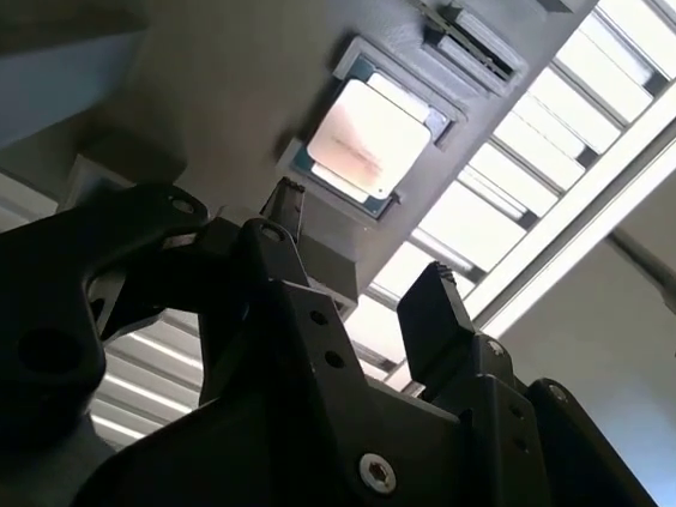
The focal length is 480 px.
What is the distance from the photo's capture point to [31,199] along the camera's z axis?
231mm

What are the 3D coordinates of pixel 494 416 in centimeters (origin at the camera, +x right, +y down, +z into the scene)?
(2.9, 3.0, 8.6)

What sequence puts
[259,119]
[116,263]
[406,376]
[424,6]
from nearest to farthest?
1. [116,263]
2. [424,6]
3. [259,119]
4. [406,376]

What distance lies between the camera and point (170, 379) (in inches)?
11.46

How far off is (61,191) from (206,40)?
0.340ft

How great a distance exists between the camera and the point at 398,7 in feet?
0.62

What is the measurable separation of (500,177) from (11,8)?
220 millimetres

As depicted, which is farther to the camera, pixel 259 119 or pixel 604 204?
pixel 604 204

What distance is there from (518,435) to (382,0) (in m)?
0.17

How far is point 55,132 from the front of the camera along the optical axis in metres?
0.21

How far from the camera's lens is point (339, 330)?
8.6 cm

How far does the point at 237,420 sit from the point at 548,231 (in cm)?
21.8

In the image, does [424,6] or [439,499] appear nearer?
[439,499]

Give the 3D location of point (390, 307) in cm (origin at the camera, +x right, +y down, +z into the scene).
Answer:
(3.0, 3.1, 26.9)

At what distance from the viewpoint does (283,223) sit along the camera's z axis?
0.12m

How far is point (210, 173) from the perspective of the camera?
220 millimetres

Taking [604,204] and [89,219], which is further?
[604,204]

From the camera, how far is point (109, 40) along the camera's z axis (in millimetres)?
158

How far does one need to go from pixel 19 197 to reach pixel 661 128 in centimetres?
30.9

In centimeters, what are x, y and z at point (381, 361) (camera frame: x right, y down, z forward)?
(2.7, 6.6, 28.7)

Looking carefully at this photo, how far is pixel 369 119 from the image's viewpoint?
7.67 inches

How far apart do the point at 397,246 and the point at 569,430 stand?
0.15 metres

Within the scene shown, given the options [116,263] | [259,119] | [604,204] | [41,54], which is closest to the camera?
[116,263]
